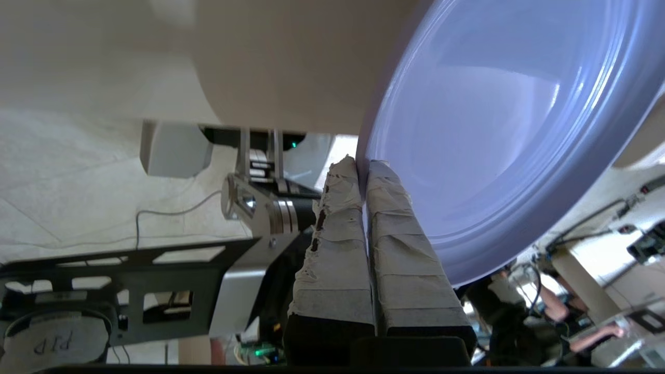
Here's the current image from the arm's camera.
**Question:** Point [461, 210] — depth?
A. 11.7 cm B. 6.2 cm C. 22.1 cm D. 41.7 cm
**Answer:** C

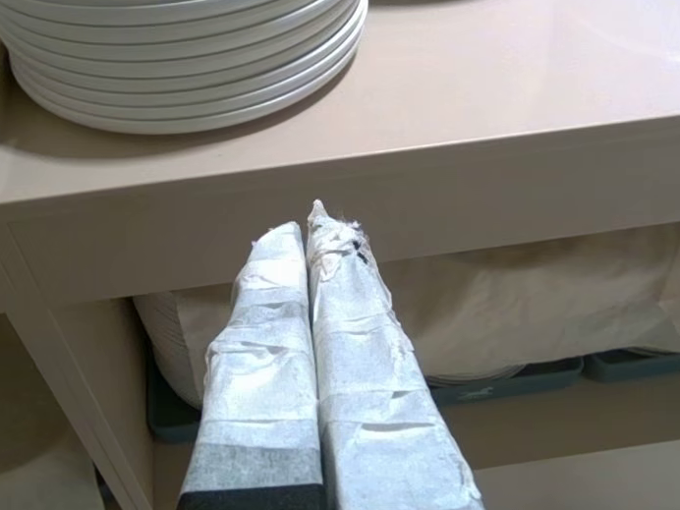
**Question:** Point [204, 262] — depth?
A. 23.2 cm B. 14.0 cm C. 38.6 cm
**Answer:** C

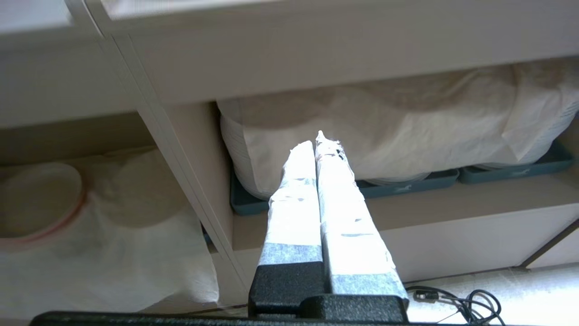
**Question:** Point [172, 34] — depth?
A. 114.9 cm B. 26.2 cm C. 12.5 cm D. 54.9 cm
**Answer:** B

